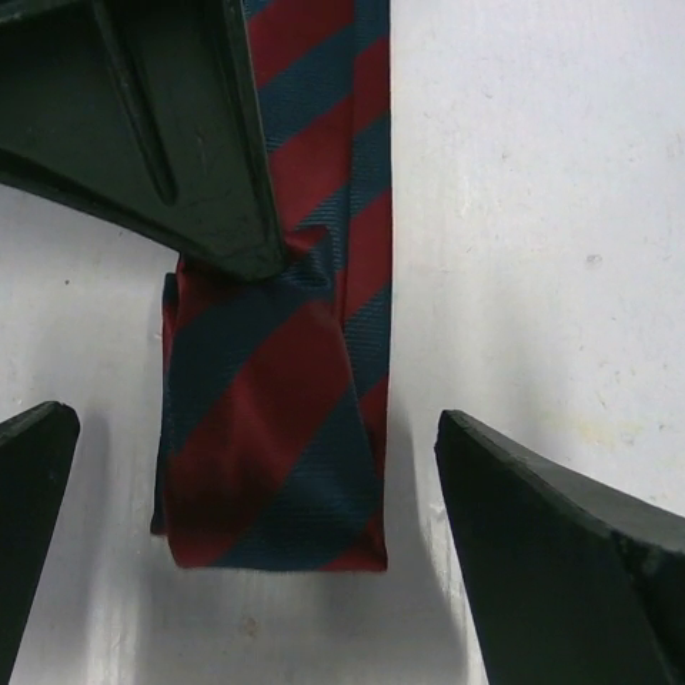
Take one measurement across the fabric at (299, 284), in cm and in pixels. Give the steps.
Physical size ≈ 6.5 cm
Edges: (166, 282), (390, 286)
Size in pixels = √((390 − 166)² + (286 − 282)²) = 224 px
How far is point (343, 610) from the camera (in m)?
0.158
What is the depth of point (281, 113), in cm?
18.6
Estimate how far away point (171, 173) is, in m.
0.132
